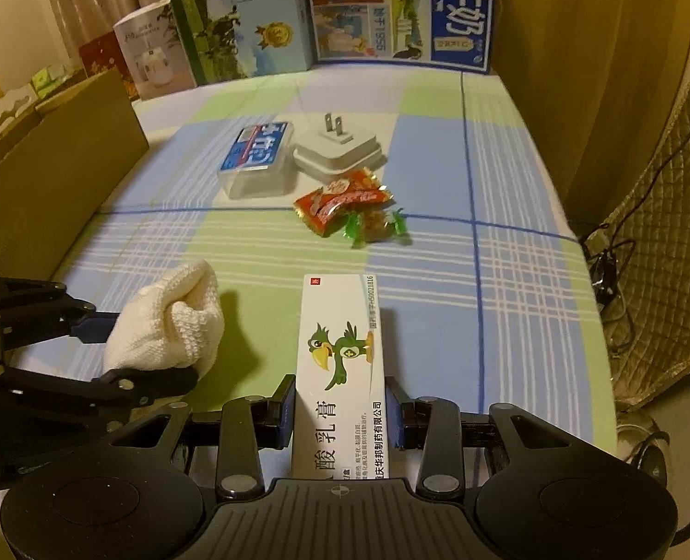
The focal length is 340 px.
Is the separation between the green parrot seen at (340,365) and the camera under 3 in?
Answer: no
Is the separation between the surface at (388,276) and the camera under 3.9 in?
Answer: no
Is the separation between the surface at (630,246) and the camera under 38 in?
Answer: yes
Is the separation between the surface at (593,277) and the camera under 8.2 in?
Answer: no
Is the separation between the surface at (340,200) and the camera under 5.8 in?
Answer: no
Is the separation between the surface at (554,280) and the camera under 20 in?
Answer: yes
